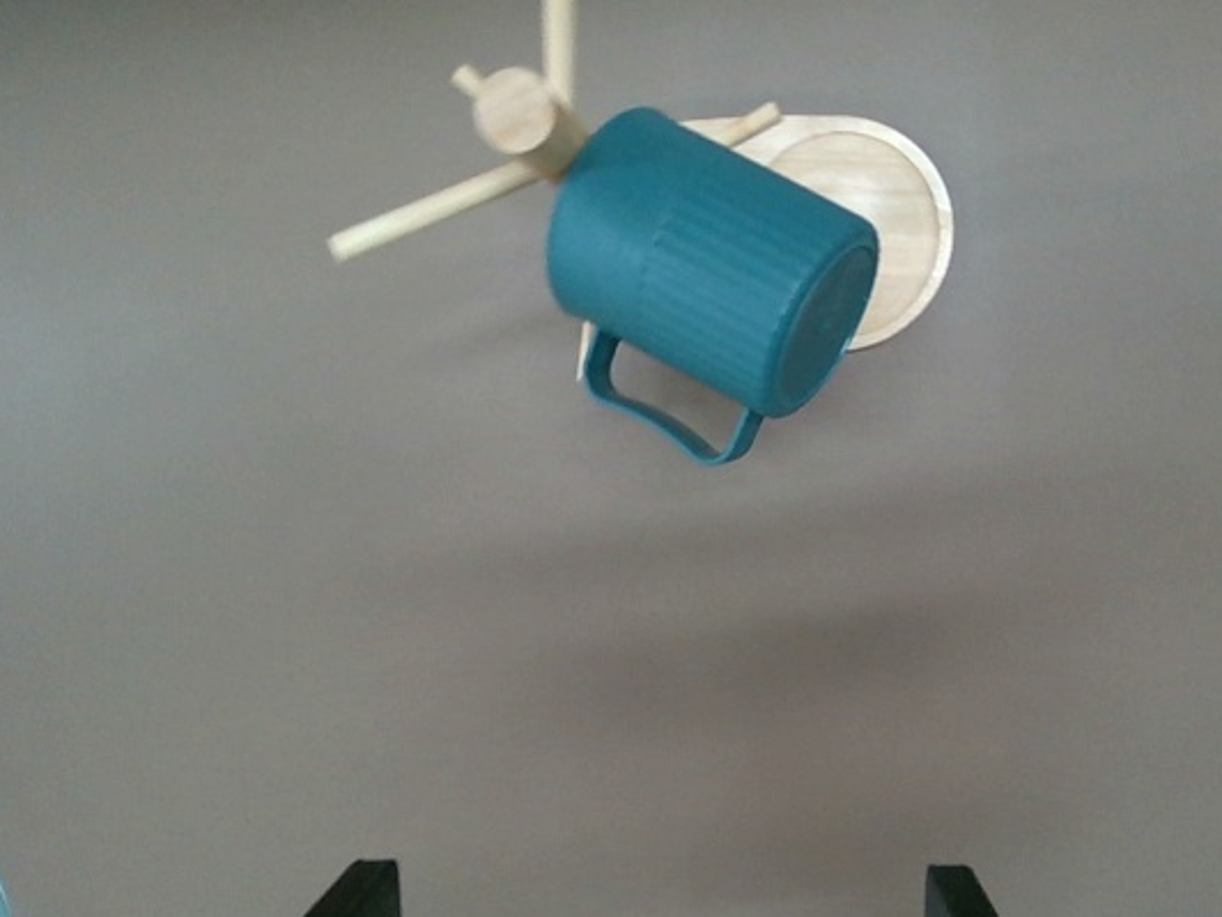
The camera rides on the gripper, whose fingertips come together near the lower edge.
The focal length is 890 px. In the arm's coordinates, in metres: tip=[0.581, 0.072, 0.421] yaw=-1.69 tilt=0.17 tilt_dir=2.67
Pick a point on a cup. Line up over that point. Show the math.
Cup: at (699, 258)
Going straight down, the gripper lands at: (745, 479)
Offset right in the picture ≈ -0.005 m
Offset up in the picture ≈ 0.121 m
Picture right, in the arm's axes = (cos(yaw), sin(yaw)) = (cos(-1.69), sin(-1.69)) = (-0.119, -0.993)
Picture up, in the arm's axes = (-sin(yaw), cos(yaw)) = (0.993, -0.119)
Move = offset right * picture right + offset up * picture up = -0.005 * (-0.119, -0.993) + 0.121 * (0.993, -0.119) = (0.121, -0.009) m
Target = tip + move = (0.581, 0.072) + (0.121, -0.009) = (0.702, 0.063) m
Length of the move = sqrt(0.121^2 + (-0.009)^2) = 0.121 m
Lined up to begin with (within 0.02 m)? 0.121 >= 0.02, so no
